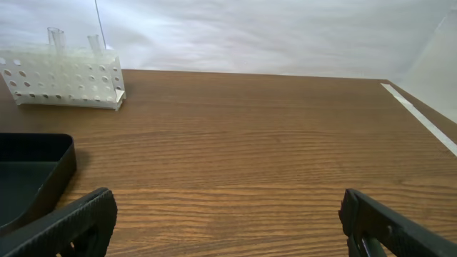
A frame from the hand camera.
1. I want to know the distance between the gripper fingertips and the rack seen at 64,82. (Unit: metres) No need to be exact.
0.43 m
